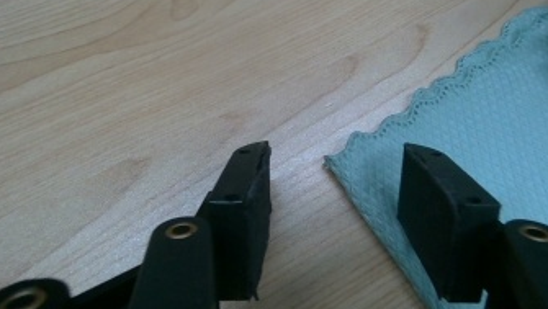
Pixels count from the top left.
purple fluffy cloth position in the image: purple fluffy cloth not visible
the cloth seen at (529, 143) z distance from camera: 11.5 cm
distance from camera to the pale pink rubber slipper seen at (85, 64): no pale pink rubber slipper in this image
